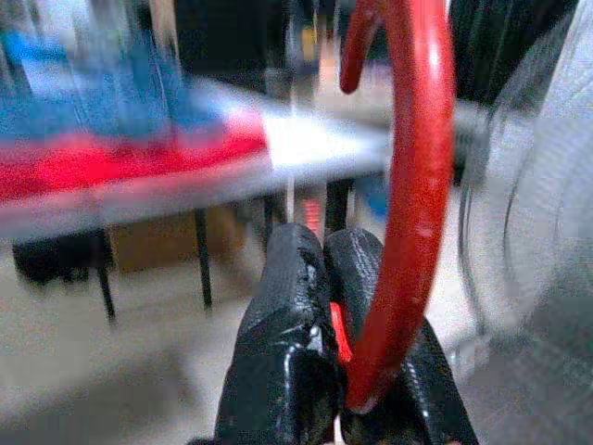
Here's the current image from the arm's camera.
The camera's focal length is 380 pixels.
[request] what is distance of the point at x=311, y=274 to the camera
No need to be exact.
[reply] ~0.07 metres.
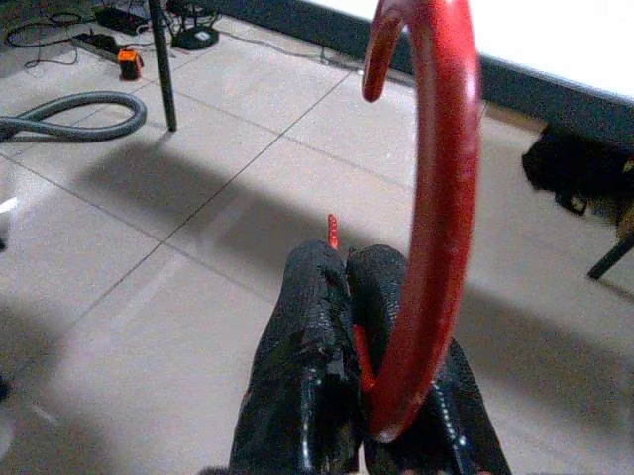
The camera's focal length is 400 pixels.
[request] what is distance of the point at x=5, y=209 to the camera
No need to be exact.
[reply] ~1.07 metres.
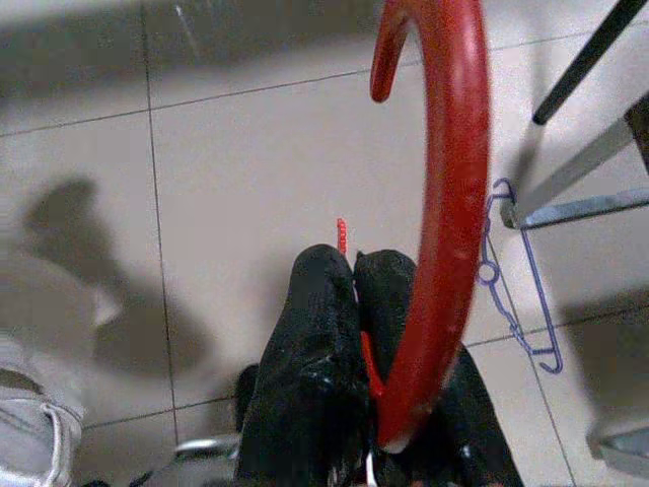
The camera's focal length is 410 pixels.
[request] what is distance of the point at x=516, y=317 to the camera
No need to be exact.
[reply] ~0.68 metres.
